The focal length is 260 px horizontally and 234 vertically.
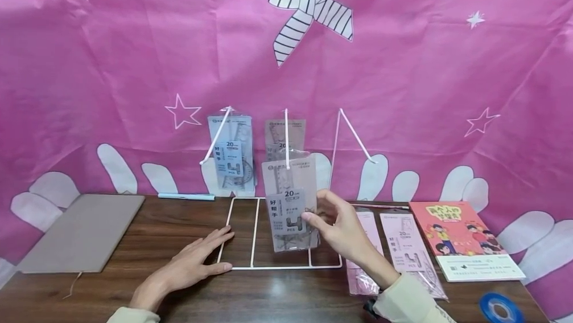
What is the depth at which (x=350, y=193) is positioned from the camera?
0.688m

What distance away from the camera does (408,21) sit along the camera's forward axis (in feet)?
1.410

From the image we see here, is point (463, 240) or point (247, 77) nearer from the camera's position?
point (247, 77)

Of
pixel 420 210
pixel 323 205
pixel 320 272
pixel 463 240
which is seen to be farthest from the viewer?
pixel 420 210

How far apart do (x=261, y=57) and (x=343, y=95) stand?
0.594ft

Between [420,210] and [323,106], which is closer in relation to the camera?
[323,106]

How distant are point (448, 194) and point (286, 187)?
51.7 cm

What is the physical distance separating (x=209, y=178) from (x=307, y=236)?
0.291m

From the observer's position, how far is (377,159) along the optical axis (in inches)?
24.06

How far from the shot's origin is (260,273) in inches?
20.62

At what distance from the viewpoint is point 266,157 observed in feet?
1.912

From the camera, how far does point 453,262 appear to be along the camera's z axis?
53.9 cm

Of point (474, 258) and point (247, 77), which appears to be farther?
point (474, 258)

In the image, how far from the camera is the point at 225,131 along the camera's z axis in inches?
21.27

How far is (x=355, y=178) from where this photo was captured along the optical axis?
66.2 cm

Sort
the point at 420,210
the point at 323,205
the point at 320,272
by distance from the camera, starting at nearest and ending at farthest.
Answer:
the point at 323,205 < the point at 320,272 < the point at 420,210

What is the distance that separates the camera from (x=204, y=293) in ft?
1.618

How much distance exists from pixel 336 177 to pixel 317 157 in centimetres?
8.7

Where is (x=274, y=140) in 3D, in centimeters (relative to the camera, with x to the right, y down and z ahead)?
(-2.5, -4.8, 55.2)

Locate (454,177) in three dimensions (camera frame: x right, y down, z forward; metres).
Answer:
(0.432, 0.044, 0.647)

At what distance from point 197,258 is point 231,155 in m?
0.229

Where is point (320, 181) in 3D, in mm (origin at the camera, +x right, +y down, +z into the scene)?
(86, 56, 658)

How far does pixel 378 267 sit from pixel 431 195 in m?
0.422
